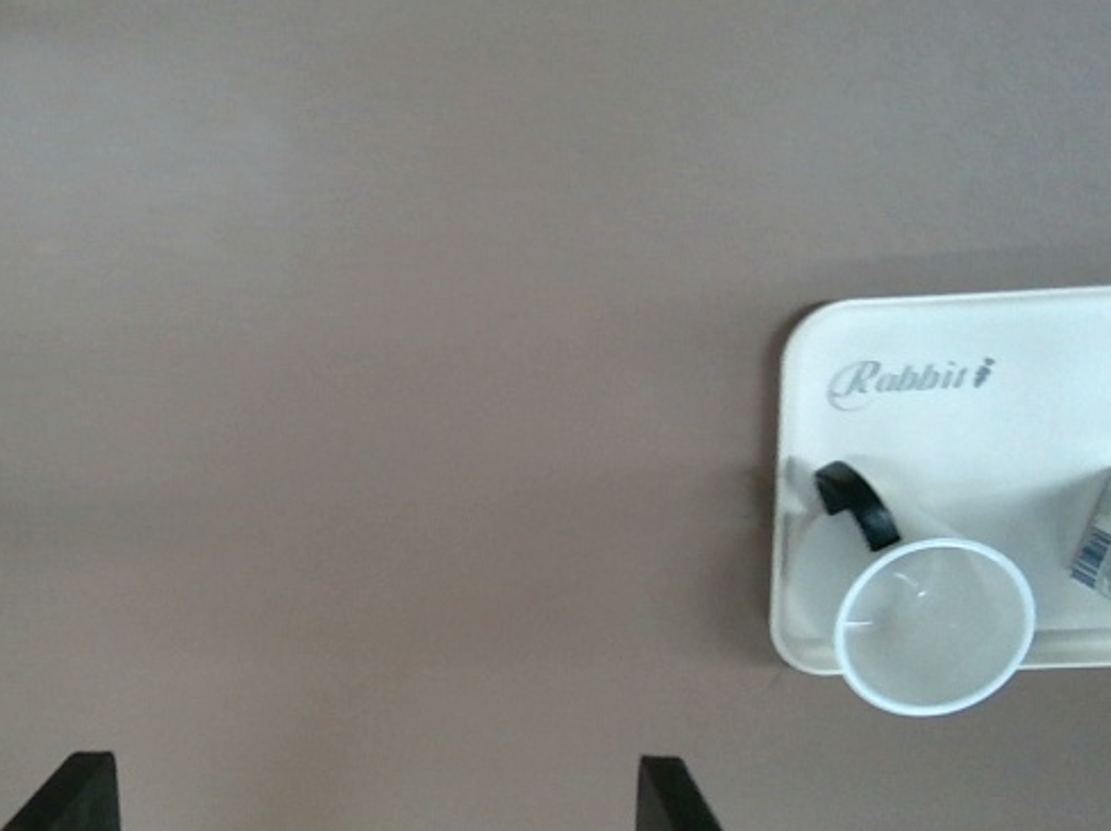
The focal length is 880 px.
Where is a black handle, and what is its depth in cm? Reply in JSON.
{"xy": [841, 484], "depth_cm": 44.5}
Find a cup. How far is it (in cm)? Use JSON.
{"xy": [928, 609], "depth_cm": 50.9}
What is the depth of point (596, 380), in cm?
49.5
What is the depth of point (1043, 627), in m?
0.518
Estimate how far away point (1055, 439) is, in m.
0.487
